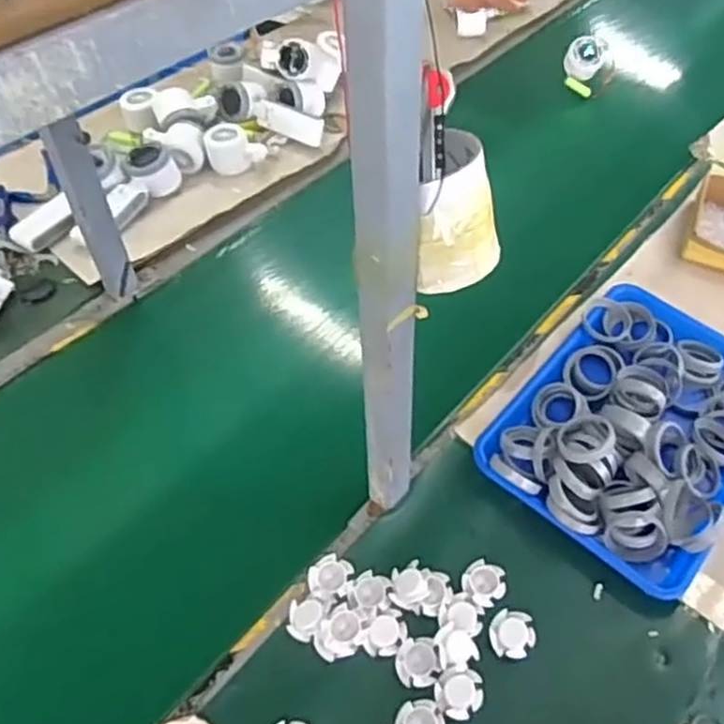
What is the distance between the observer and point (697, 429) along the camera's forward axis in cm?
77.6

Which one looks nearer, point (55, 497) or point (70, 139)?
point (70, 139)

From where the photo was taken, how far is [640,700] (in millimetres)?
647

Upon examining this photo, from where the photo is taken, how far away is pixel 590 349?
2.766 feet

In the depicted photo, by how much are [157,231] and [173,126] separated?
0.568ft

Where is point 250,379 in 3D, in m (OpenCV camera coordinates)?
(-0.133, 0.018, 0.998)

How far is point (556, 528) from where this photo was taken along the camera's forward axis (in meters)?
0.74

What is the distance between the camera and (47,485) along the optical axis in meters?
0.91

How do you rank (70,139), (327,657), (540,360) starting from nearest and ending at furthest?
(327,657), (70,139), (540,360)

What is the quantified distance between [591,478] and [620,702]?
207 millimetres

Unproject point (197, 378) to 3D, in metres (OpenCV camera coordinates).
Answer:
(-0.194, 0.015, 0.974)

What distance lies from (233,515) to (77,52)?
0.76m

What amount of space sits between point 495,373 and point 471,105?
1.741ft

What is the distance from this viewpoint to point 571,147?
3.590ft

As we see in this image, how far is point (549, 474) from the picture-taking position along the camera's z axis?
0.74 metres

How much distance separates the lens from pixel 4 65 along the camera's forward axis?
27.0cm

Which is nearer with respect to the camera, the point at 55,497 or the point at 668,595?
the point at 668,595

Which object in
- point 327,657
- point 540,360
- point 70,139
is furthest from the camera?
point 540,360

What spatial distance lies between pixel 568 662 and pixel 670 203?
2.144ft

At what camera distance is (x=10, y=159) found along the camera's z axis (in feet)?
3.65

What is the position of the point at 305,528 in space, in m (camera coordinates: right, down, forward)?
(-0.063, 0.207, 0.998)

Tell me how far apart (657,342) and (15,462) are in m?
0.73
